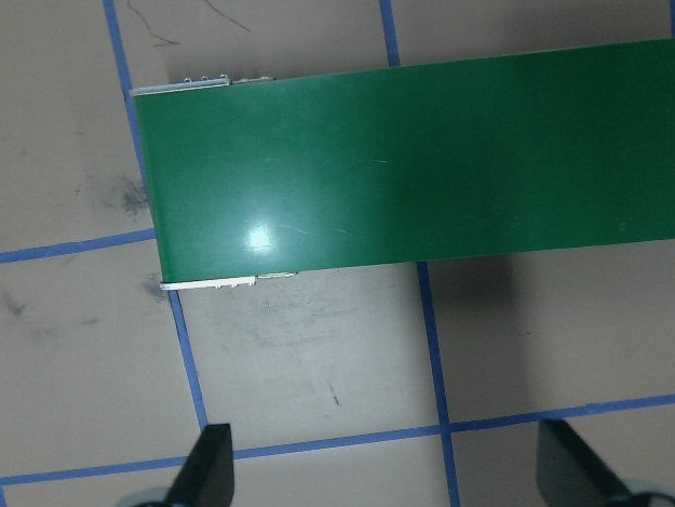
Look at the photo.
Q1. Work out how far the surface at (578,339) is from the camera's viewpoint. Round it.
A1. 48 cm

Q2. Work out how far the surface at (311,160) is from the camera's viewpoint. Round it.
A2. 39 cm

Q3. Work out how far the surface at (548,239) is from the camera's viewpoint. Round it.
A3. 39 cm

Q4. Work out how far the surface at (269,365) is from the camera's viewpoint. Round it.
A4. 50 cm

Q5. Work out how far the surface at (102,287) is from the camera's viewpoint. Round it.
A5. 50 cm

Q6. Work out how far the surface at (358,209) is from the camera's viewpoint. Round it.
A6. 40 cm

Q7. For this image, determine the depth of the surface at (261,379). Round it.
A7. 50 cm

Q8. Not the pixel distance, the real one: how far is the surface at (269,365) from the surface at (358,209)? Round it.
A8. 20 cm

